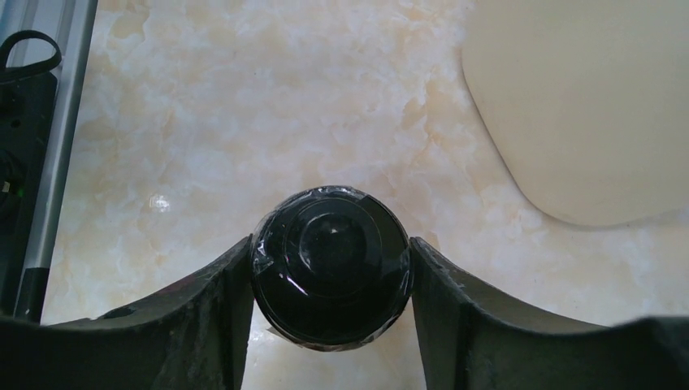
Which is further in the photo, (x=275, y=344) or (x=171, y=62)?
(x=171, y=62)

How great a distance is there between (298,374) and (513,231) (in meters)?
0.167

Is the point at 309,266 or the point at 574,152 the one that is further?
the point at 574,152

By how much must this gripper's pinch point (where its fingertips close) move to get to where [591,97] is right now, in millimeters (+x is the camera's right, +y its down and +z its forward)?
(116, -66, 10)

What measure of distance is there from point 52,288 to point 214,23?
227mm

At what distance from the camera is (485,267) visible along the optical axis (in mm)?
230

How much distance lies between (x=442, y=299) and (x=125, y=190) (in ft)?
0.756

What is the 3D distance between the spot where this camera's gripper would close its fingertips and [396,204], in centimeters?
10.3

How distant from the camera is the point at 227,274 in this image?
0.102 metres

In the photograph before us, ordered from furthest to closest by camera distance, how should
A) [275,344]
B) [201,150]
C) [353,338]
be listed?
[201,150]
[275,344]
[353,338]

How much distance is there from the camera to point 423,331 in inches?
4.75

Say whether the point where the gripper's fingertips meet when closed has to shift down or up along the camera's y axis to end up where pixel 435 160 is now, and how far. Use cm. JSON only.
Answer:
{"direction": "up", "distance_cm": 4.7}

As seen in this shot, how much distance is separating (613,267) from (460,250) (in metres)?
0.104

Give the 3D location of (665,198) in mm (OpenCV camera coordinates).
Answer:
(156, 1, 169)

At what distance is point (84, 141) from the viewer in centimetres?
25.2

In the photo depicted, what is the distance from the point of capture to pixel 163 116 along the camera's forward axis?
0.854 feet

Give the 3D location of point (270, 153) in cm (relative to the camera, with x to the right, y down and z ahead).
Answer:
(-5.3, -3.1, 25.2)

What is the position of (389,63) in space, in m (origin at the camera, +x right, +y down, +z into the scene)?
(0.036, -0.107, 0.281)

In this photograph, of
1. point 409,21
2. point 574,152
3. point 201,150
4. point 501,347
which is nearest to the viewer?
point 501,347

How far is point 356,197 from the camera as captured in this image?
0.125 meters

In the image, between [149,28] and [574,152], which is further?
[149,28]

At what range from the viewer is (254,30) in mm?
289

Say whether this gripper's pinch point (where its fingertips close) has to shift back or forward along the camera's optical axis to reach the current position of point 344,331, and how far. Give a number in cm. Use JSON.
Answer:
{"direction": "back", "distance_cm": 3.7}

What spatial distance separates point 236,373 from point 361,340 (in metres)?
0.041

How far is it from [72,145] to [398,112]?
0.785 ft

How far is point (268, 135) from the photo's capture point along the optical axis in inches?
10.13

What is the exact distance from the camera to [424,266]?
118mm
